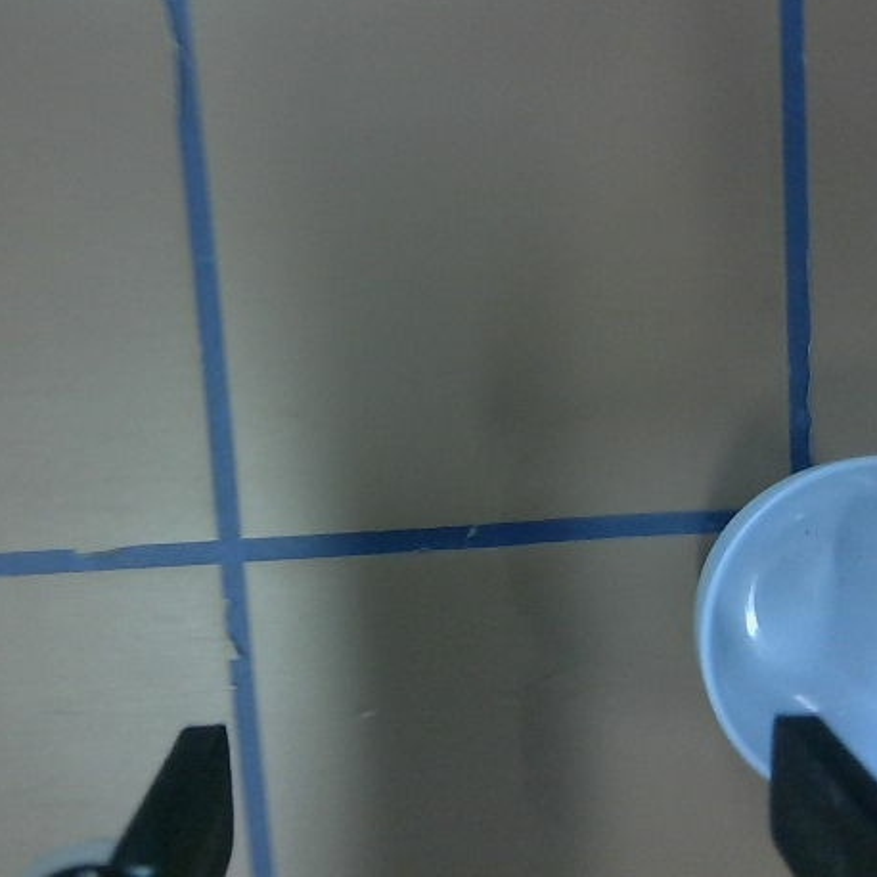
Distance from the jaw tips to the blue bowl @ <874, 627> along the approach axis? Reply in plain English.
The blue bowl @ <874, 627> lies ahead of the gripper tips, along the gripper axis, by 211 mm.

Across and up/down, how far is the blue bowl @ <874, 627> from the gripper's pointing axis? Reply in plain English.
In gripper coordinates, pointing the fingers straight at the blue bowl @ <874, 627> calls for a shift of 175 mm right and 54 mm down.

